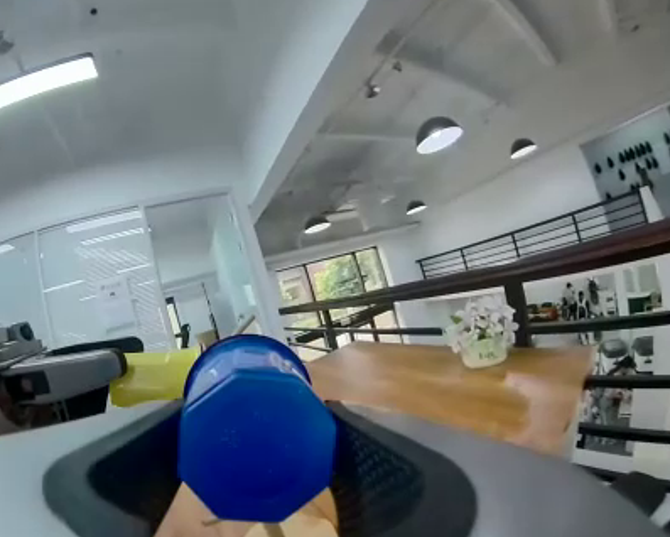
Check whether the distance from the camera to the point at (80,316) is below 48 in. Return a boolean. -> False
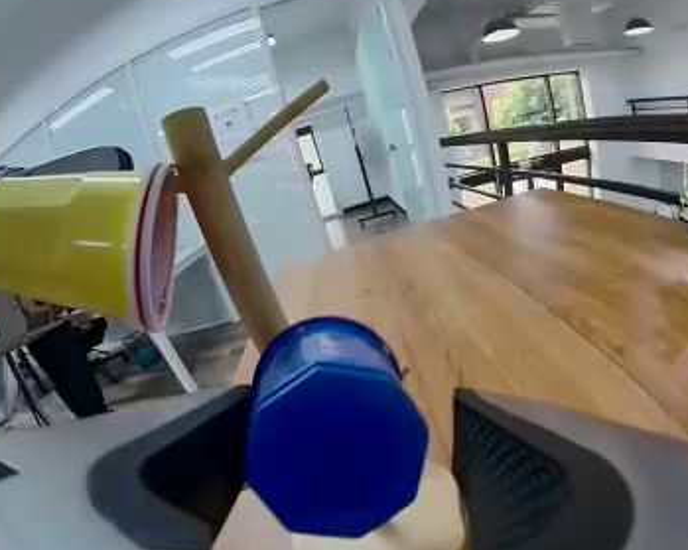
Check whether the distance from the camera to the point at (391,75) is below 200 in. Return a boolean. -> True
